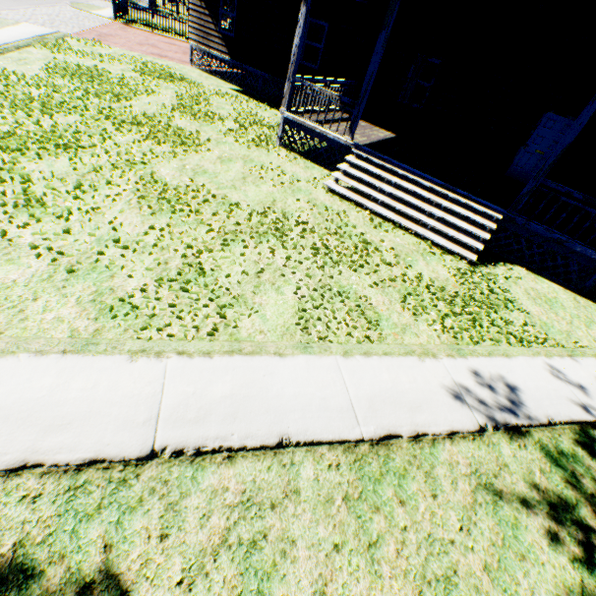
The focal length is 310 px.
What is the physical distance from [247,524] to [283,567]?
17.2 inches

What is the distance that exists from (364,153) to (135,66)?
12183mm

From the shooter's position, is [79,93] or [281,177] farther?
[79,93]

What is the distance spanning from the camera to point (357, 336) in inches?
195

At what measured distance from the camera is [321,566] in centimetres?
271

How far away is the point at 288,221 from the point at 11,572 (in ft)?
21.0

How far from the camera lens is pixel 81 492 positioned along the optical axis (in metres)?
2.64

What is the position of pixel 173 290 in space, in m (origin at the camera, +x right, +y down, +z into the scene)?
(-1.87, -0.11, 4.69)

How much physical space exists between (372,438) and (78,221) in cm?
570

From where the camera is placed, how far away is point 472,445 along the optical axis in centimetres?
397

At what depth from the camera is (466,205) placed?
28.6 feet

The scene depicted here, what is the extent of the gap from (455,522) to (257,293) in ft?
12.4

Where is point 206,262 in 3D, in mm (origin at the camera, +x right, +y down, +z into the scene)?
(-1581, -619, 5376)

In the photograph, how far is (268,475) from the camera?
3.11 meters

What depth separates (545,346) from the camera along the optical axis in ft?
19.8

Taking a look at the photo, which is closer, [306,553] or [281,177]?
[306,553]

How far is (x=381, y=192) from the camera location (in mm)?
9892

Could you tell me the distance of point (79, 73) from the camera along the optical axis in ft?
36.9

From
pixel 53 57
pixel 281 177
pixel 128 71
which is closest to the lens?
pixel 281 177

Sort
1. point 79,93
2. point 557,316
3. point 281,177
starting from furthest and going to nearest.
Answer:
point 79,93 → point 281,177 → point 557,316

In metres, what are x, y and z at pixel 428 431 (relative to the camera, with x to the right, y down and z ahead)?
(1.62, 1.66, 3.96)

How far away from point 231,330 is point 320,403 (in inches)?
62.1

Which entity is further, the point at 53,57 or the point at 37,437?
the point at 53,57
